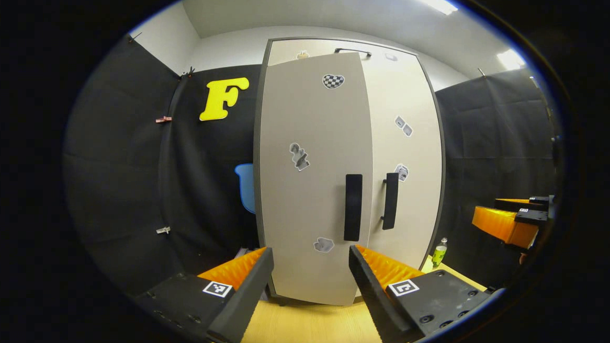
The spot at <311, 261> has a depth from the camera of 13.8 inches.
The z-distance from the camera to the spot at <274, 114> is 14.8 inches.
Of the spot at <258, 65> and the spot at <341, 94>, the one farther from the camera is the spot at <258, 65>.
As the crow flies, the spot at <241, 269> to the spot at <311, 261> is 12.1 inches.
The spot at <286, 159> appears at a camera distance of 14.5 inches.
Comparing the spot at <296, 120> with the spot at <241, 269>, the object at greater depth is the spot at <296, 120>.
